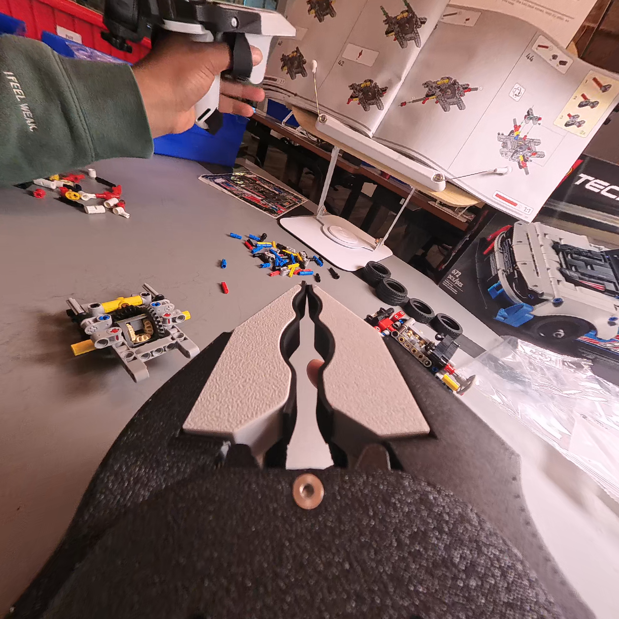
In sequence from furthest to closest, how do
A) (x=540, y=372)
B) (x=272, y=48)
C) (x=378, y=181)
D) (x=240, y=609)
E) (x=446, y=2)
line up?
(x=378, y=181)
(x=272, y=48)
(x=446, y=2)
(x=540, y=372)
(x=240, y=609)

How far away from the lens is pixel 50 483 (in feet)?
0.40

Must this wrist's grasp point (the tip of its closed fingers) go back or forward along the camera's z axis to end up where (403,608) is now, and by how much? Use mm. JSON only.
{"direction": "back", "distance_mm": 115}

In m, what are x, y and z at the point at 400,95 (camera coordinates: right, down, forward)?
(0.127, -0.298, 0.362)

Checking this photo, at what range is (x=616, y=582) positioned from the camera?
18.9 cm

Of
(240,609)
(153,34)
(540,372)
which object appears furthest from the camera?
(540,372)

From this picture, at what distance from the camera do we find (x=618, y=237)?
333 millimetres

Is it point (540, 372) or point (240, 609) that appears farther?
point (540, 372)

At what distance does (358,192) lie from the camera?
200.1 cm

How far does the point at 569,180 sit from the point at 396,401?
49.2 centimetres

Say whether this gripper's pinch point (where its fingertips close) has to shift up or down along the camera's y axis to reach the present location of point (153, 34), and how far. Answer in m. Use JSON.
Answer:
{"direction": "up", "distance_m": 0.256}

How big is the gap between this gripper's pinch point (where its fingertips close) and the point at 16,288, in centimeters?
21.6

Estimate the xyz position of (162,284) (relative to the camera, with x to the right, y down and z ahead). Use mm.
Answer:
(-139, -24, 246)

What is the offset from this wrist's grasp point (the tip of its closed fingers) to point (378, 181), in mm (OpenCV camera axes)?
(406, -737, 1374)

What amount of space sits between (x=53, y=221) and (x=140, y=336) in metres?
0.19

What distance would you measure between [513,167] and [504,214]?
9.4cm

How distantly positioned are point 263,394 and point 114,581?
41 millimetres

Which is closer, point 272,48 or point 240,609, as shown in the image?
point 240,609

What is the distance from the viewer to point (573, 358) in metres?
0.33

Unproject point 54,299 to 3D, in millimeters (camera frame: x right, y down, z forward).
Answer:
(-190, -7, 193)

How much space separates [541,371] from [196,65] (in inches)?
20.24

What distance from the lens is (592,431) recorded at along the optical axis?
0.876ft

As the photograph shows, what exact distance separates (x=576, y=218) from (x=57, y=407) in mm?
584

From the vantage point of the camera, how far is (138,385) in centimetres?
17.0

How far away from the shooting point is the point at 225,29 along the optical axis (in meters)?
0.25

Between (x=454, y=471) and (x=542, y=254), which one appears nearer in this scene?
(x=454, y=471)

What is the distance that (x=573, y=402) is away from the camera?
28.5cm
